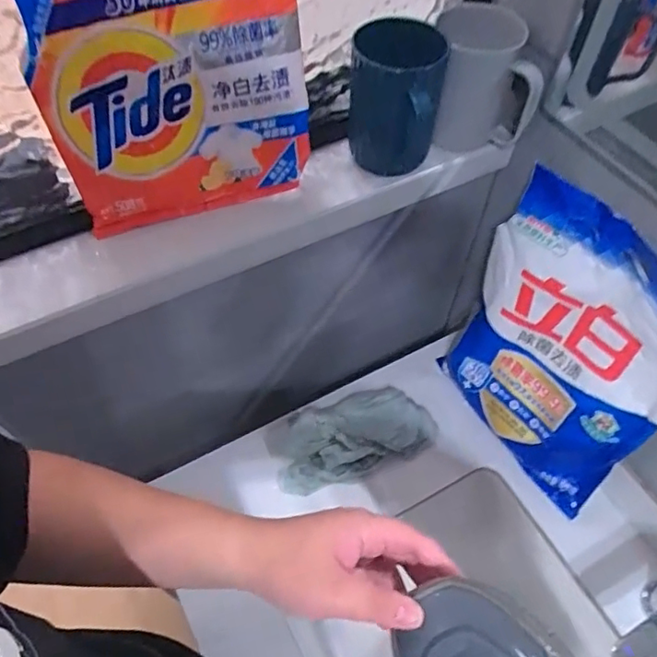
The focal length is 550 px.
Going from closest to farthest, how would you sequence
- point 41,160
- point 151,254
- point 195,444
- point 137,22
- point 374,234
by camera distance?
point 137,22 < point 41,160 < point 151,254 < point 374,234 < point 195,444

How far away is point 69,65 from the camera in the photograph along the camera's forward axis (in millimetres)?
371

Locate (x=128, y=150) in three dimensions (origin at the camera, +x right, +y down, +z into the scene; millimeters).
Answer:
(-157, -139, 437)

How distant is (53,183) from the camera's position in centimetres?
44.7

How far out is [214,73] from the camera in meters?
0.41

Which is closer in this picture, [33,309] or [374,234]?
[33,309]

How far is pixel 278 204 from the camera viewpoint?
19.96 inches

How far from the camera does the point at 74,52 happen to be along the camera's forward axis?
36.9 centimetres

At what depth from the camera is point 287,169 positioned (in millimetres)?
488

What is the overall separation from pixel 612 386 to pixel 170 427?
0.51 meters

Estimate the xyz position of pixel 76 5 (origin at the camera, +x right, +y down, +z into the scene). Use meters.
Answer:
(-0.157, -0.200, 0.349)

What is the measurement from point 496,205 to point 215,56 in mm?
356

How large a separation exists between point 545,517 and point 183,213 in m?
0.52

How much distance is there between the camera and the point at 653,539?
1.996 ft

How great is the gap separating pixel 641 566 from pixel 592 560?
50 mm

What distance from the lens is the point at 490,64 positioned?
0.47 metres

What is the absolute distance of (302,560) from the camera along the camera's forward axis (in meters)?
0.34

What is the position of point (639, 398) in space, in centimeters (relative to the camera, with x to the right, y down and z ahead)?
(29.4, 6.7, 52.1)

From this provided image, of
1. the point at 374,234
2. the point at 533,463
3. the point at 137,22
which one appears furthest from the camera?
the point at 533,463

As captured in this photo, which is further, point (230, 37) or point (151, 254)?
point (151, 254)

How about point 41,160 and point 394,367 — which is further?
point 394,367

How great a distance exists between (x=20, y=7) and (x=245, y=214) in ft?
0.70

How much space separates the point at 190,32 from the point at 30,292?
0.24 meters
